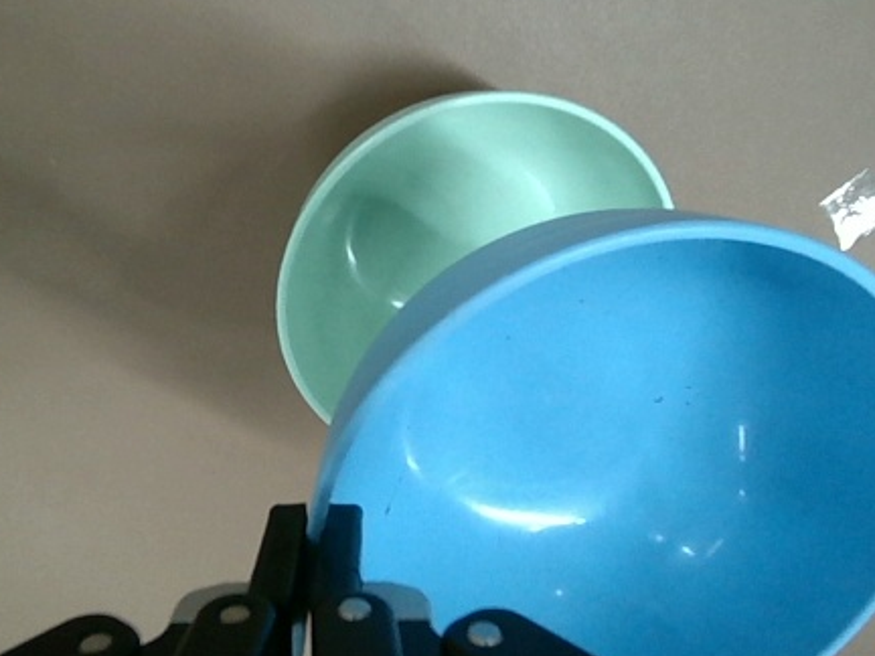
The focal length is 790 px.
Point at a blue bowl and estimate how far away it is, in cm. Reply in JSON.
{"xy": [649, 432], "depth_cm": 20.1}
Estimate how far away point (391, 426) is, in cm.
18.9
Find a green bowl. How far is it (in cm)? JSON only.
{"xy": [464, 169], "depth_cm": 27.8}
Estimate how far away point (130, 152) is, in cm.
27.0
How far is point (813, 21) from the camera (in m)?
0.292
